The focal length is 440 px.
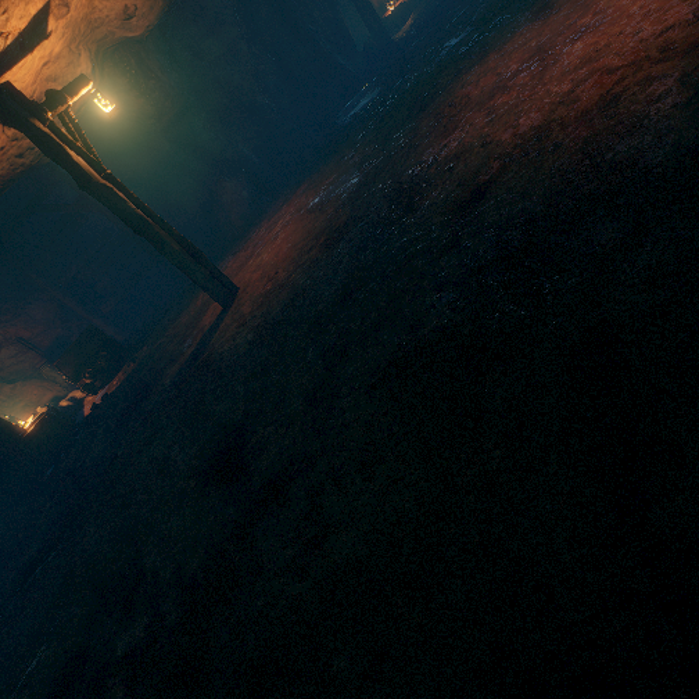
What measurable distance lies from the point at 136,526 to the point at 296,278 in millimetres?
4252

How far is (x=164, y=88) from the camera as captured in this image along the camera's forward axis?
12522 millimetres

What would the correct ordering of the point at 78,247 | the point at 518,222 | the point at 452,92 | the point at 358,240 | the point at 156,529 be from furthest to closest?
the point at 78,247, the point at 452,92, the point at 358,240, the point at 156,529, the point at 518,222

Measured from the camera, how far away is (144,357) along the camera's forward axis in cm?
1130

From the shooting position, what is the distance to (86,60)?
32.5 ft

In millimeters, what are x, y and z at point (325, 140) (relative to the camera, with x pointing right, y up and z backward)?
(-697, 6285, -14073)

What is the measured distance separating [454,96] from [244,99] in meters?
9.39

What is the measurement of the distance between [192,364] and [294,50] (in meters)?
12.3

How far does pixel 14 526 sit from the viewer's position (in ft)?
30.1

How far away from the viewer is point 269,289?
26.3 ft

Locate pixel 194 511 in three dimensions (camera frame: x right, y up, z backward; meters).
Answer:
(-1.60, -1.69, -4.56)

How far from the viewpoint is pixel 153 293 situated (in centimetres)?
1567

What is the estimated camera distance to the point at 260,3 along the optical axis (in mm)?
14624

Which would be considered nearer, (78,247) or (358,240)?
(358,240)

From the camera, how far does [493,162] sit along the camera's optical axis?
5334 mm

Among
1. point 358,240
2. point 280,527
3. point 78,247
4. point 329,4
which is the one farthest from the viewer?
point 329,4

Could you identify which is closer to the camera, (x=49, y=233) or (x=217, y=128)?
(x=49, y=233)

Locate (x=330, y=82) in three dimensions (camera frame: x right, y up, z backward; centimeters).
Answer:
(-59, 906, -1597)

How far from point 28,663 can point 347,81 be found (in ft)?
56.9

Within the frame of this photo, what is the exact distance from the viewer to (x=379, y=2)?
22.0 metres

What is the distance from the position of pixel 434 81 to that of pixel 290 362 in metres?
6.95

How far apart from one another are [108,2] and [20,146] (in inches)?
130

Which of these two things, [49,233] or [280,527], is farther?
[49,233]
